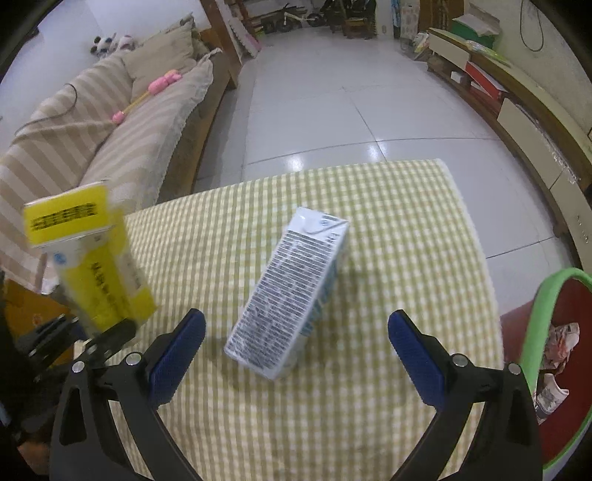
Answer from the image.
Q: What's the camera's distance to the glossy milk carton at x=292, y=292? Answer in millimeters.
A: 135 mm
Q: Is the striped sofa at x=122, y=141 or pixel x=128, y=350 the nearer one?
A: pixel x=128, y=350
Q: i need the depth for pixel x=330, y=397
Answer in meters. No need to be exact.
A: 0.14 m
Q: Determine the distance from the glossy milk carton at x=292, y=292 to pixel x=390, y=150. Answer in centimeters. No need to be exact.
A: 92 cm
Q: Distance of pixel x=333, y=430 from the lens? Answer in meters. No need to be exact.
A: 0.13 m
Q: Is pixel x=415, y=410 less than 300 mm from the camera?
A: yes
